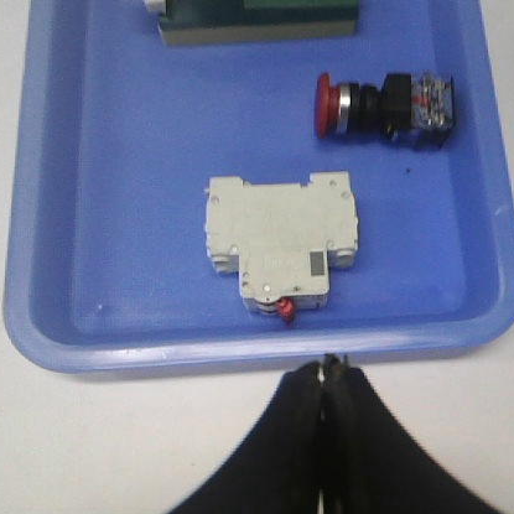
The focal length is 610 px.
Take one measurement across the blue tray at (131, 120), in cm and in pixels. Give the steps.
True span ≈ 26.0 cm
Edges: (15, 185), (508, 185)
Span in the image = 508 − 15 = 493 px
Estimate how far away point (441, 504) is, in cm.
7.1
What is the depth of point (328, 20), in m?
0.366
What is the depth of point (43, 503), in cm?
30.5
